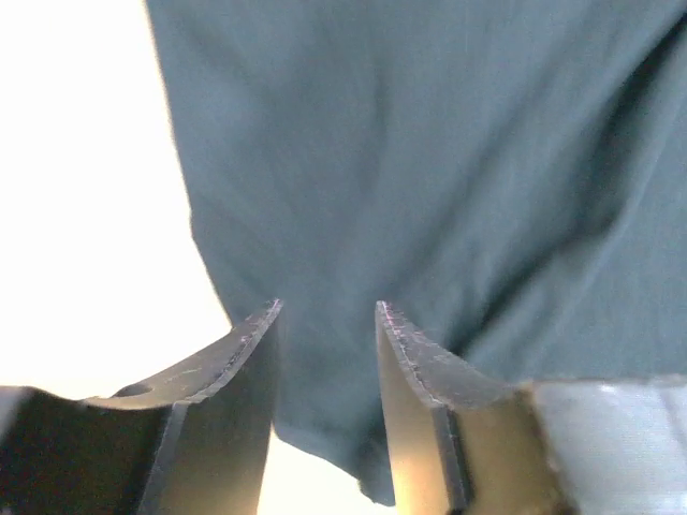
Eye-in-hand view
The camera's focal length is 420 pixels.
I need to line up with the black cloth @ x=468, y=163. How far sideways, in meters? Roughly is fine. Roughly 0.07m right.
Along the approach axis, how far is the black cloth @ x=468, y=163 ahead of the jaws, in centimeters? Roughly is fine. About 9cm.
